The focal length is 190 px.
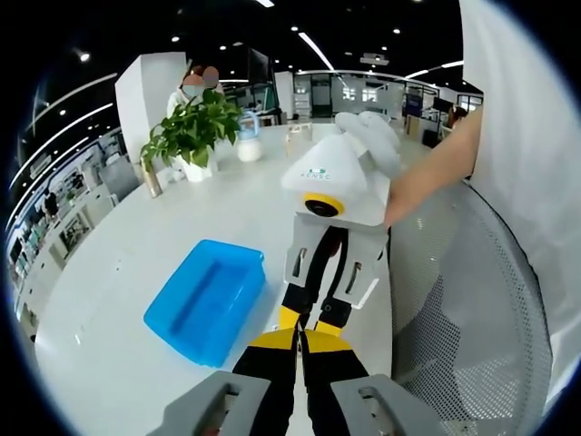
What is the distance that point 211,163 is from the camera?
0.618 meters

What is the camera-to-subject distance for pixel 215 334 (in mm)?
173

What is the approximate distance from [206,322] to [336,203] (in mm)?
244

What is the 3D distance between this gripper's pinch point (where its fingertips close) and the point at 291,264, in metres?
0.069

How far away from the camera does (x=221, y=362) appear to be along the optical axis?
0.184 metres

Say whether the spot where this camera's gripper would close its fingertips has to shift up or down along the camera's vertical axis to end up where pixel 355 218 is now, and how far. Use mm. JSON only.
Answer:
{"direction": "up", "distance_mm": 71}

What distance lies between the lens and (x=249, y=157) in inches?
27.52

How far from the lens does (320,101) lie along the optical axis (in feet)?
14.919

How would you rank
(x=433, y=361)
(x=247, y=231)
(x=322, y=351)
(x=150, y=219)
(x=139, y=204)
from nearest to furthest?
(x=322, y=351) → (x=433, y=361) → (x=247, y=231) → (x=150, y=219) → (x=139, y=204)

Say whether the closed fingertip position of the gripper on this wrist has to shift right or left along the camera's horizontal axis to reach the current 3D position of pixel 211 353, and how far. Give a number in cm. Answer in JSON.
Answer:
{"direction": "left", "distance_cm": 10.3}

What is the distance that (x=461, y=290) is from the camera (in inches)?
7.48

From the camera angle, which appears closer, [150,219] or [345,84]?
[150,219]

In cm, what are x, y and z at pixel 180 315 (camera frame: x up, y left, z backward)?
(-12.3, 18.9, -23.6)

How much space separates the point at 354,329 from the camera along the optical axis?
0.725 ft

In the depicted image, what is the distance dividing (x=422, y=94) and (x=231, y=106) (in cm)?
491.1

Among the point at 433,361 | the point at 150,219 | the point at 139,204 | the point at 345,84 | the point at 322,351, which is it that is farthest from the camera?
the point at 345,84

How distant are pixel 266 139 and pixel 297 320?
112.5 centimetres

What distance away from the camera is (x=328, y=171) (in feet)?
0.347

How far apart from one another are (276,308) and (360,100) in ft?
19.242

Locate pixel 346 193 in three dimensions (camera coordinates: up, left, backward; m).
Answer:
(0.025, -0.026, -0.106)

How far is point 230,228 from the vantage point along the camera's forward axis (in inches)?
15.64

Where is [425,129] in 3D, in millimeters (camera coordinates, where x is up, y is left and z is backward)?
(2145, -2473, -2800)

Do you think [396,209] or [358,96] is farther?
[358,96]

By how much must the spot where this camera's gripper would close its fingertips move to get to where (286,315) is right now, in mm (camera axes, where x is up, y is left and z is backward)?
(-14, 18, -50)

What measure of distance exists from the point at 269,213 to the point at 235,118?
1.406 ft

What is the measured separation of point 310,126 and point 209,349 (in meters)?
0.639

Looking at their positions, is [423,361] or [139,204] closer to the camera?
[423,361]
